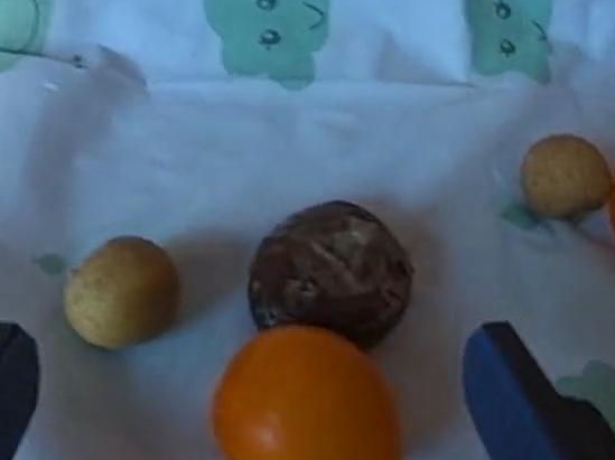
Which side edge, right or left, would the small tan fruit seen at <121, 291> leave the frame through if it took the shortest horizontal path out?
[A] left
[B] right

[A] left

If the dark brown fruit seen at <332, 274> were pushed toward the left edge of the photo, would it get horizontally farther from the small tan fruit seen at <121, 291>?
[A] yes
[B] no

[B] no

